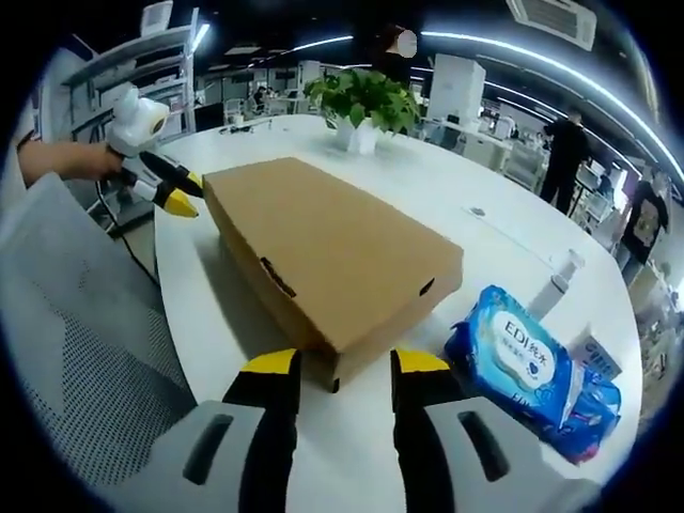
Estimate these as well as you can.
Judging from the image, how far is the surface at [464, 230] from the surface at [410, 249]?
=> 29.3 cm
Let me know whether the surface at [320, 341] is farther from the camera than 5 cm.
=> yes
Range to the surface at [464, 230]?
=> 38.6 cm
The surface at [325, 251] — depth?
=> 15.2 cm
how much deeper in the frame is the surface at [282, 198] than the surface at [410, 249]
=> 4.8 cm
